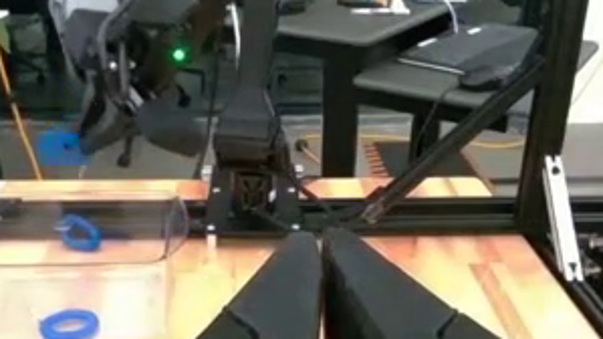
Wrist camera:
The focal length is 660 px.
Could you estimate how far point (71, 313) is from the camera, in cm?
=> 68.7
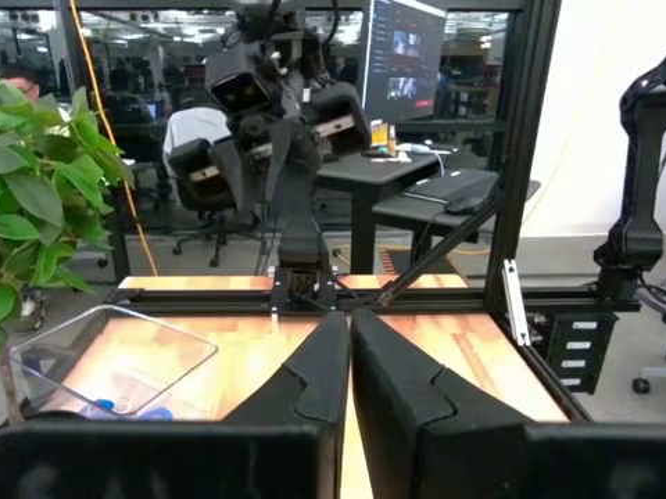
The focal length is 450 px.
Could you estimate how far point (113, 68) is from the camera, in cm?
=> 329.2
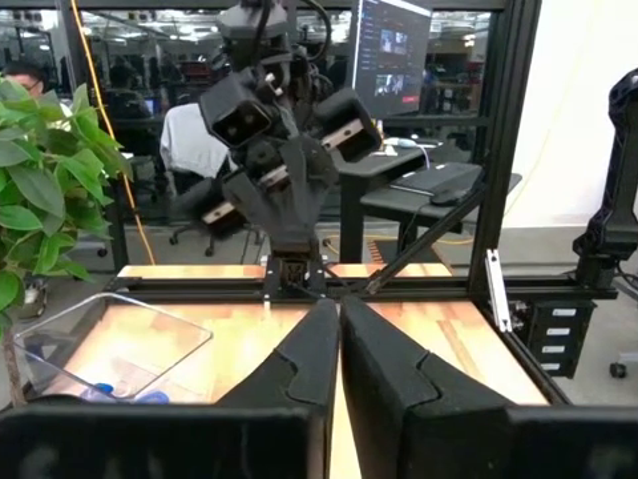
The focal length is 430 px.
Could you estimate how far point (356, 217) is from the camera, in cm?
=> 131.3
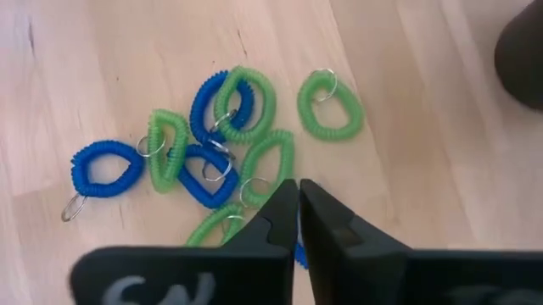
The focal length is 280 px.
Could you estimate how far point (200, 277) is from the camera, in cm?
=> 3.5
